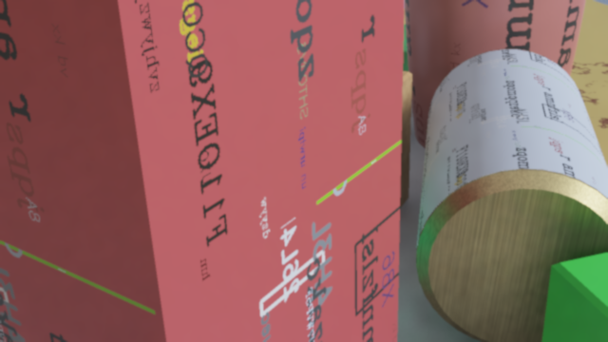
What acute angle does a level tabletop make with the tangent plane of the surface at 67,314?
approximately 90 degrees

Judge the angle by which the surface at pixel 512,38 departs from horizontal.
approximately 86 degrees

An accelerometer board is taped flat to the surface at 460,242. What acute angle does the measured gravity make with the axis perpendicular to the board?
approximately 90 degrees

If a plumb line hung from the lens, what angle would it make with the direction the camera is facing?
approximately 63 degrees

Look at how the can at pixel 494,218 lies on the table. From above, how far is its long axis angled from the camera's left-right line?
approximately 80 degrees

